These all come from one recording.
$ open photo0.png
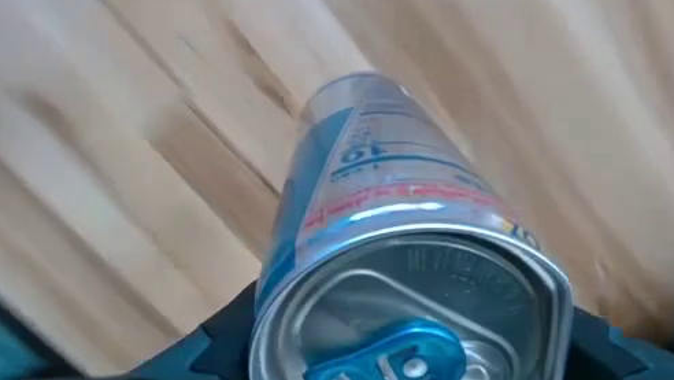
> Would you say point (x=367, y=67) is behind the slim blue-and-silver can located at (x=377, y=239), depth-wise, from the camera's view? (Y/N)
Y.
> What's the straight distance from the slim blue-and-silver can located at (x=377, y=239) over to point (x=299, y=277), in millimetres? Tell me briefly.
Just about 13 millimetres.
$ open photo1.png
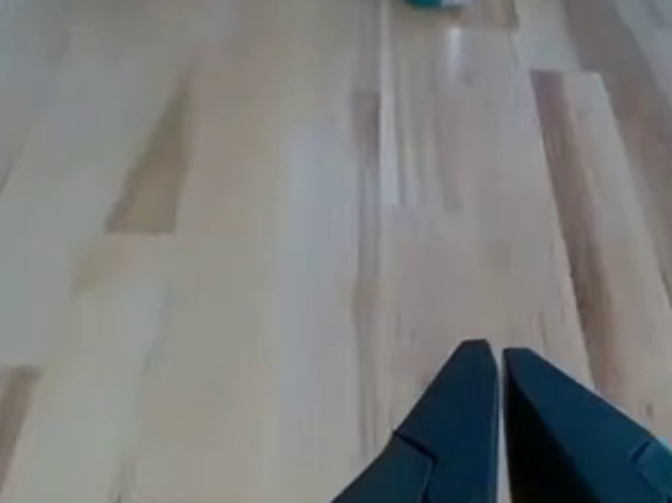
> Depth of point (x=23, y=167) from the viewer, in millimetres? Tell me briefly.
379 millimetres.
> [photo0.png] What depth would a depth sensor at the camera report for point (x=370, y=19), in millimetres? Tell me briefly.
It's about 237 millimetres away.
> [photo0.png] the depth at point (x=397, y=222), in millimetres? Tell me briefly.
I'd estimate 64 millimetres.
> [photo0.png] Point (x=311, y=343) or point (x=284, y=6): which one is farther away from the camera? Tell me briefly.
It would be point (x=284, y=6).
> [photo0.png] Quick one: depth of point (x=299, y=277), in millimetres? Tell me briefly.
Point (x=299, y=277) sits about 66 millimetres away.
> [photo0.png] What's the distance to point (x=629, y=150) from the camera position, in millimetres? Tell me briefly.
Roughly 234 millimetres from the viewpoint.
